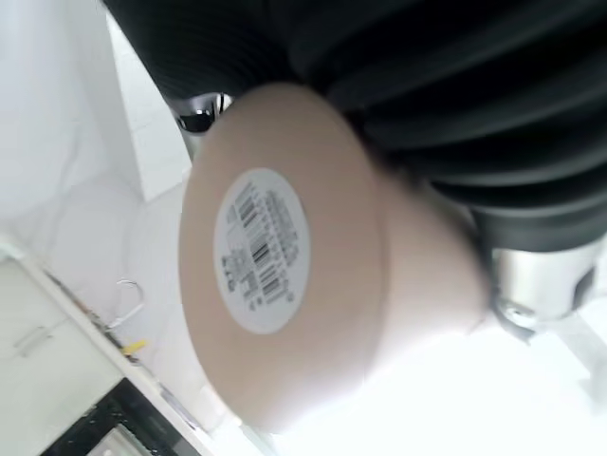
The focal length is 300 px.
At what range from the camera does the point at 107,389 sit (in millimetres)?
1368

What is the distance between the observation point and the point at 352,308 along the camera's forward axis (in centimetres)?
5.8

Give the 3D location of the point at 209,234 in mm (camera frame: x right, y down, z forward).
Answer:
(-29, -3, 87)

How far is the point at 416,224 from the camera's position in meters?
0.06

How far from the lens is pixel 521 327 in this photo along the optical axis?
0.08 meters

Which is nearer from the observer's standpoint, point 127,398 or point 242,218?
point 242,218

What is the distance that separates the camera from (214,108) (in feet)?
0.31

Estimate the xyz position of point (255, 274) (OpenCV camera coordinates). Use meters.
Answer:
(-0.014, 0.008, 0.075)

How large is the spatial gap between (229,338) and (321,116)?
6.2cm

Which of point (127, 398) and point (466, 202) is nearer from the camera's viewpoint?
point (466, 202)

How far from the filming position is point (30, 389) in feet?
4.11

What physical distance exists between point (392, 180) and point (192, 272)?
6.8cm

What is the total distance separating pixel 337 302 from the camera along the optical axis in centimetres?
6.0

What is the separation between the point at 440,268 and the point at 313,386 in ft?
0.13

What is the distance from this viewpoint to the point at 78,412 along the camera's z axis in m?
1.29

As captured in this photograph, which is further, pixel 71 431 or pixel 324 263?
pixel 71 431

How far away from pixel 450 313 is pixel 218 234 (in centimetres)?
6.4

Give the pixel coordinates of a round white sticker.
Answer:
(261, 250)
